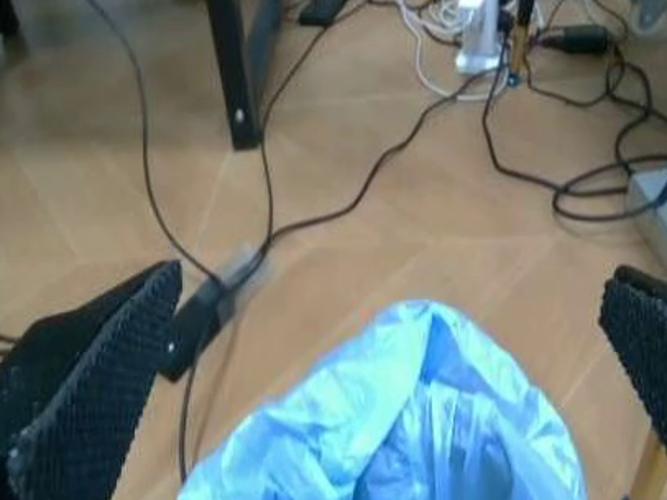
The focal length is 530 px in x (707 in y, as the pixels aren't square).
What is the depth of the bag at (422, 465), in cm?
33.2
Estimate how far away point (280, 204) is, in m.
0.939
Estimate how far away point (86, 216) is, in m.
0.989
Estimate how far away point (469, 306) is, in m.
0.744
